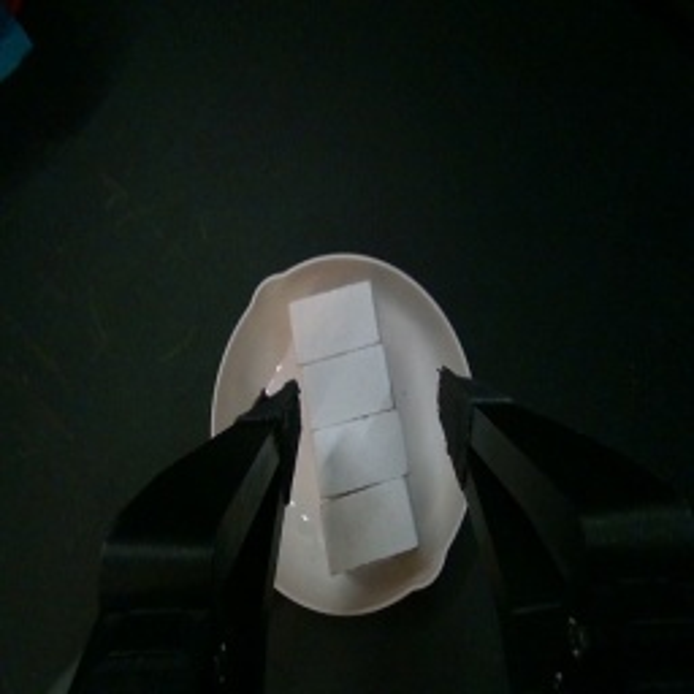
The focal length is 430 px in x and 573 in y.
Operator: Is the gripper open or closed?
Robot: Open
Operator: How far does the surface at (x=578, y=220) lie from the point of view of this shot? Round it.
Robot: Around 25 centimeters
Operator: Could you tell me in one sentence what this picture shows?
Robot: Two dark gripper fingers reach over a pale oval dish holding a row of four white blocks on a dark surface.
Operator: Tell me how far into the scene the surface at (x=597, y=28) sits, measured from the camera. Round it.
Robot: Around 27 centimeters
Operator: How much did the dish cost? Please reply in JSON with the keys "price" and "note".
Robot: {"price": null, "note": "The photo can't show what the dish cost."}
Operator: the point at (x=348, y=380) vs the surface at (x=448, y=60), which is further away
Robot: The surface at (x=448, y=60)
